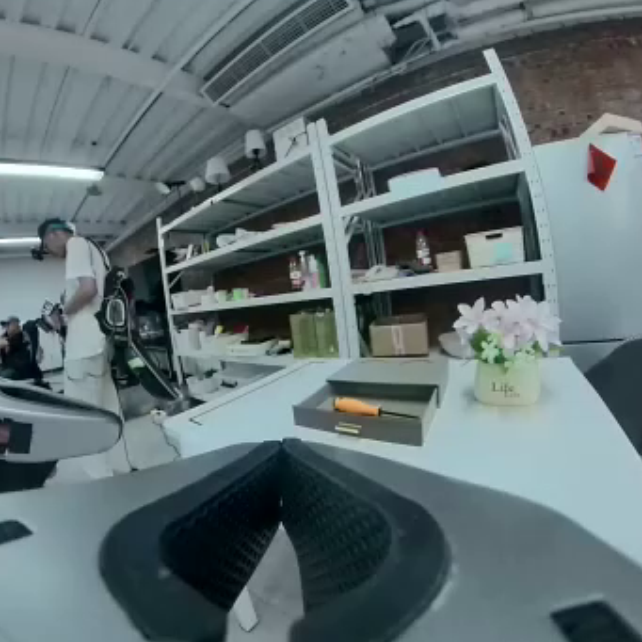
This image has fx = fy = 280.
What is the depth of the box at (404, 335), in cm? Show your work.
Actual span ≈ 29.0 cm
Edges: (369, 337), (428, 334)
Span in the image = √((428 - 369)² + (337 - 334)²) = 59 px
Distance from the camera = focal length · actual span / span in the image = 280 · 29.0 / 59 = 137.6 cm
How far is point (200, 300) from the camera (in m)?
2.523
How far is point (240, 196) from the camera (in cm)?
213.8
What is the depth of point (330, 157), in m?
1.486
